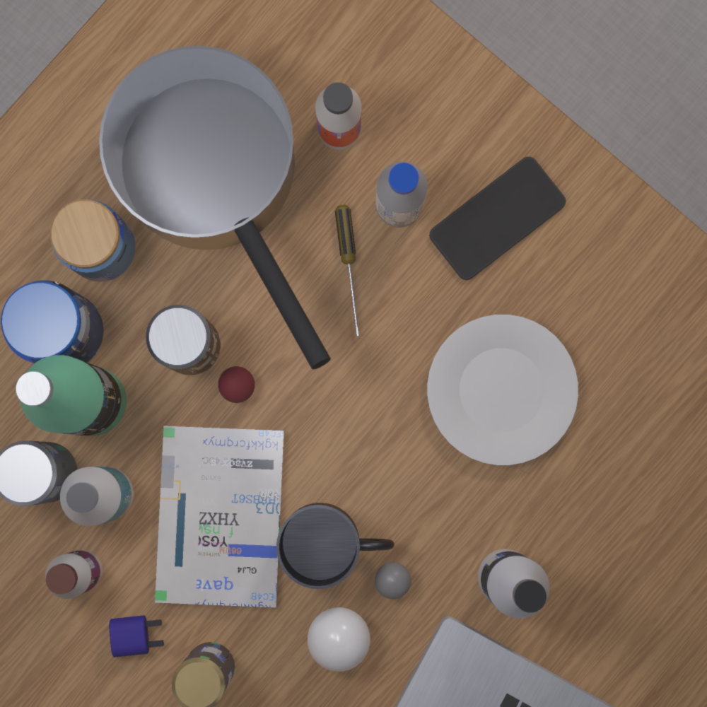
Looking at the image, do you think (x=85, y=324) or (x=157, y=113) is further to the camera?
(x=157, y=113)

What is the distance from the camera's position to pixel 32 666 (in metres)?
1.610

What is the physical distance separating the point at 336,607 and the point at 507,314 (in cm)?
36.5

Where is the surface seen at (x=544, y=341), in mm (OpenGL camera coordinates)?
(208, 13, -1621)

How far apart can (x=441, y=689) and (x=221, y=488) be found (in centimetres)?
32.0

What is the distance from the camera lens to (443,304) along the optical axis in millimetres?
1637

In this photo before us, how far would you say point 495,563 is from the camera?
1511 mm

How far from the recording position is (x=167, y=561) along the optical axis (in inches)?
63.17

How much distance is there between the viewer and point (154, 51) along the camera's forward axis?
5.438 feet

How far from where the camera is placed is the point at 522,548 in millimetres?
1619

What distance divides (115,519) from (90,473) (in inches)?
4.08

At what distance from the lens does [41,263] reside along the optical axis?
1.641 meters

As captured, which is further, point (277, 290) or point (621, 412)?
point (621, 412)

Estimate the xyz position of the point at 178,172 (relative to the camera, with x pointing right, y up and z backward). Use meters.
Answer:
(-0.193, 0.200, -1.644)

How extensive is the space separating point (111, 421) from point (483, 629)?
18.07 inches

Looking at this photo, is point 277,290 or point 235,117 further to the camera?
point 235,117

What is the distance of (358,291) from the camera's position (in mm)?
1638

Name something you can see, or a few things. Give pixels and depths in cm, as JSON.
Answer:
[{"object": "can", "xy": [203, 676], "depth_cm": 147.7}]
